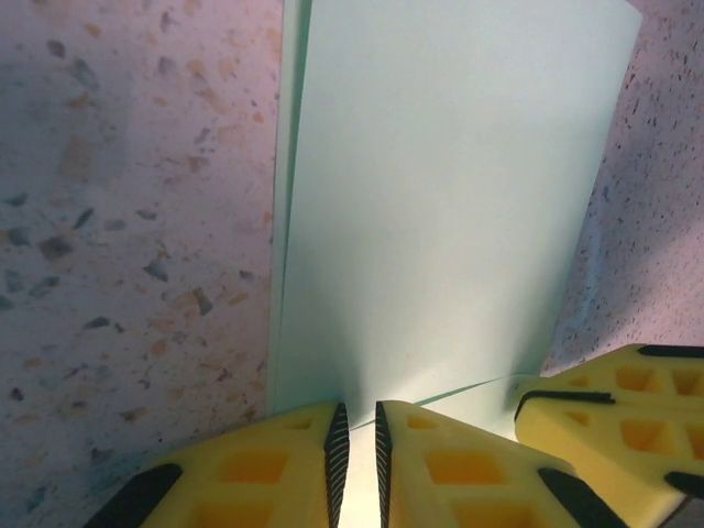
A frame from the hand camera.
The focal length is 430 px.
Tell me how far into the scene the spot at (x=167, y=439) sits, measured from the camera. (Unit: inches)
2.8 in
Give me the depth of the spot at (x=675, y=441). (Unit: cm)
9.7 cm
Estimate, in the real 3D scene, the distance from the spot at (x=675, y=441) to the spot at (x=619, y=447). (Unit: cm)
1.2 cm
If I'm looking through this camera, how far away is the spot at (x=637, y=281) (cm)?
18.1 cm
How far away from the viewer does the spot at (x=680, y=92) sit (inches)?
6.1 in
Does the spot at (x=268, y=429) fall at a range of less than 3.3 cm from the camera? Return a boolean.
false
